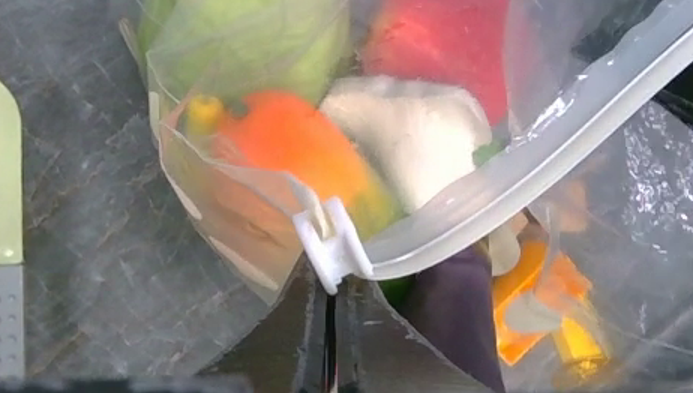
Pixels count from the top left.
For this photo, is the spot at (306, 245) or the spot at (63, 110) closer to the camera? Answer in JSON. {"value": "spot at (306, 245)"}
How much distance separates the camera from the spot at (323, 128) in cm? Roughly is fine. Answer in JSON. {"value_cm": 23}
Determine whether the spot at (117, 255) is located at a distance greater than 10 cm from the camera. Answer in JSON. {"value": true}
